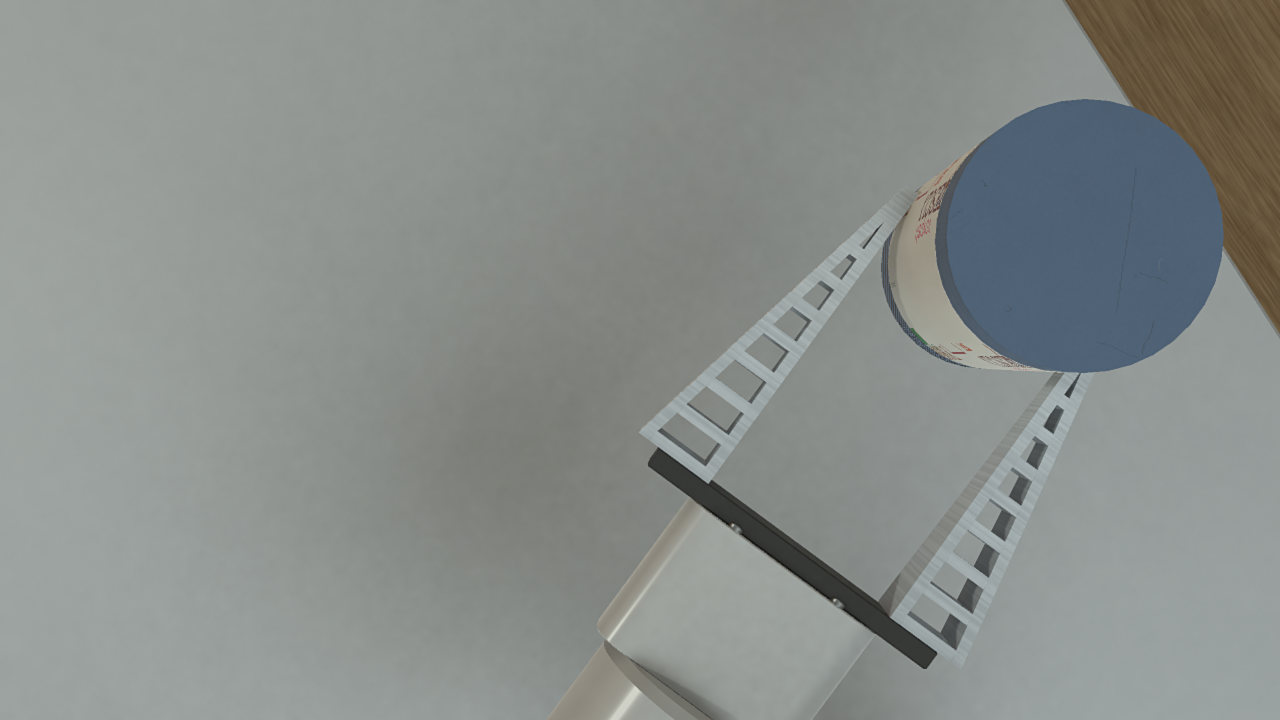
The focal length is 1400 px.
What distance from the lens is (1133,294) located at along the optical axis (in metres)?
0.31

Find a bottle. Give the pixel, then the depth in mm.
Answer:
(1058,244), 309 mm

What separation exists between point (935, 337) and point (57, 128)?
1.452 ft

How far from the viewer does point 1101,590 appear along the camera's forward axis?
596 mm

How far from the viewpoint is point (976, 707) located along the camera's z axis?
0.59 m

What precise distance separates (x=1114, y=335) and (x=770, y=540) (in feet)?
0.37

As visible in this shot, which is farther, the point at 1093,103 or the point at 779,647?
the point at 779,647

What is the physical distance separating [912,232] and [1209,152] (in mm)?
1136

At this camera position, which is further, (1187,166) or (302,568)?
(302,568)

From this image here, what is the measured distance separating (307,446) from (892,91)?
302mm

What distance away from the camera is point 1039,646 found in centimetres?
59.5

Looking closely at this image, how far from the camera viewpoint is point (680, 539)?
14.91 inches

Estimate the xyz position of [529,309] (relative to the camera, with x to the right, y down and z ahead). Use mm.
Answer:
(-49, -22, 618)

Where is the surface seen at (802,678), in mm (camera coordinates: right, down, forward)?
(44, 85, 376)

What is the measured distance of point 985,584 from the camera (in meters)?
0.38

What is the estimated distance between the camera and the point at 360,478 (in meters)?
0.62

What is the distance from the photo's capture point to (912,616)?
38.4 cm

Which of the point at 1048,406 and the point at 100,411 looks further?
the point at 100,411
